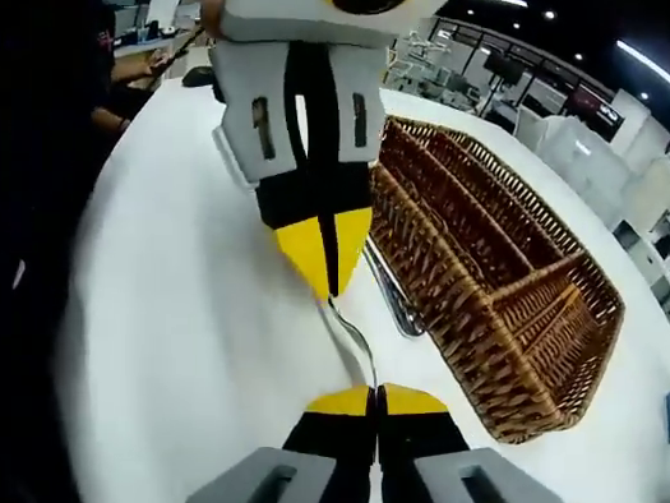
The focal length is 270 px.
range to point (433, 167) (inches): 9.8
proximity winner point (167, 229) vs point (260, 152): point (260, 152)
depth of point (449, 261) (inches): 5.7
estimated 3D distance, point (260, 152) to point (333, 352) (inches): 4.3
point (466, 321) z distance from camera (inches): 5.4
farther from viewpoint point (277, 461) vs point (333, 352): point (333, 352)
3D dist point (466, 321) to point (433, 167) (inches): 6.7
